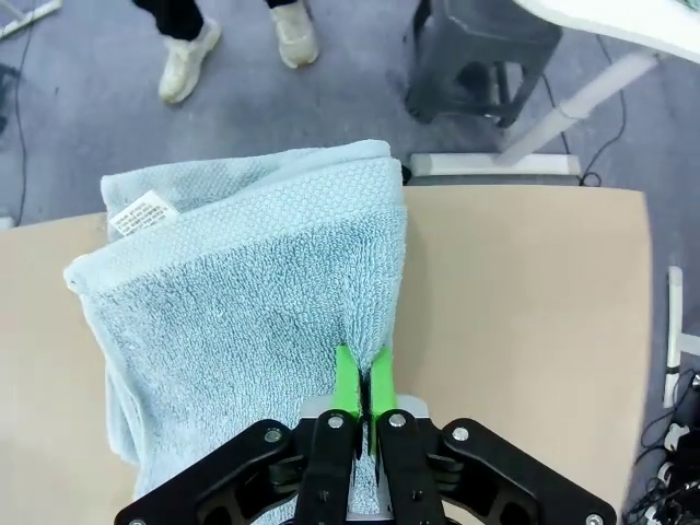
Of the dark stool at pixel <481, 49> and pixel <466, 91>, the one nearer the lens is the dark stool at pixel <481, 49>.
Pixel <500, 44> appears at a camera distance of 674 millimetres.
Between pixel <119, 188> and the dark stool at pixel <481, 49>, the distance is 781 millimetres.
